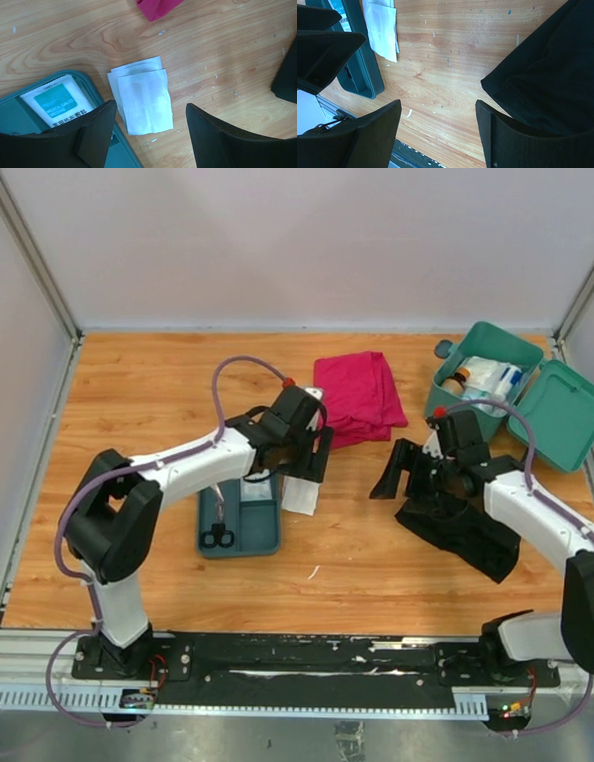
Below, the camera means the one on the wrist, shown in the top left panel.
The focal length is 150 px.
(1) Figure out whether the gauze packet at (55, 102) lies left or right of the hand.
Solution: Left.
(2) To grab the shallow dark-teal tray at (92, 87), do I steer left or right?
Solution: Left.
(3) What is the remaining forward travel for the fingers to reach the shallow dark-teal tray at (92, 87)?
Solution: Approximately 24 mm.
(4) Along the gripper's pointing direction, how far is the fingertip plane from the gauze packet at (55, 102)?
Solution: Approximately 13 mm.
